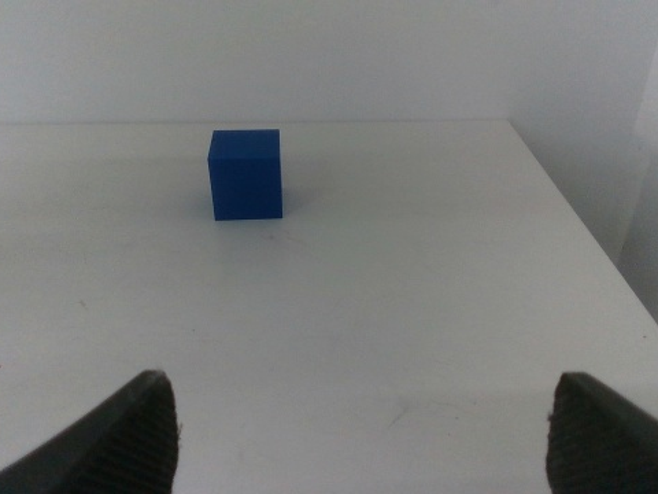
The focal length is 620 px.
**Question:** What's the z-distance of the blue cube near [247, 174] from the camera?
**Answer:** 449 mm from the camera.

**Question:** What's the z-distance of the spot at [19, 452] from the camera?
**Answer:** 288 mm from the camera.

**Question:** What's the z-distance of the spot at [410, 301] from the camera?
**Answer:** 388 mm from the camera.

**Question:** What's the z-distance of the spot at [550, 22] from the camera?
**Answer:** 614 mm from the camera.

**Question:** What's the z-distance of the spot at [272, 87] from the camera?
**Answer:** 631 mm from the camera.

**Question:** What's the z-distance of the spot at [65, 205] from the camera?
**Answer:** 490 mm from the camera.

